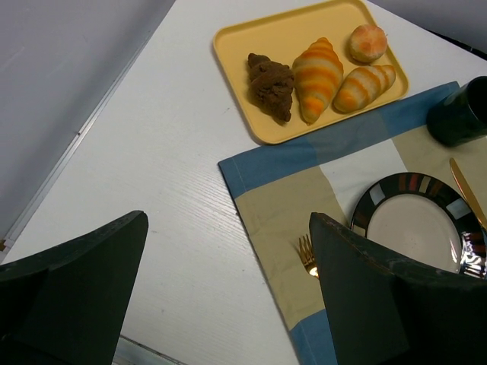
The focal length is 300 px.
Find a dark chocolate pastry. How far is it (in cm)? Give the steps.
Position in the image: (272, 85)
Opposite edges: (249, 87), (292, 91)
Apparent size = √((292 − 249)² + (91 − 87)²) = 43 px
True size ≈ 6.8 cm
Depth = focal length × true size / apparent size = 300 × 6.8 / 43 = 47.4 cm
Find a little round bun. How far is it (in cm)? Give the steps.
Position in the image: (367, 42)
Opposite edges: (367, 23), (367, 64)
Apparent size = 64 − 23 = 41 px
True size ≈ 6.9 cm
Depth = focal length × true size / apparent size = 300 × 6.9 / 41 = 50.5 cm
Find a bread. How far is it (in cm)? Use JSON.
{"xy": [318, 76], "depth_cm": 46.7}
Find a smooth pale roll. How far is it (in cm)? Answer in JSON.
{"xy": [364, 87], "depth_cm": 48.4}
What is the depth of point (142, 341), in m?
0.39
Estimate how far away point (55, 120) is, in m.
0.42
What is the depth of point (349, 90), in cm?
48.5
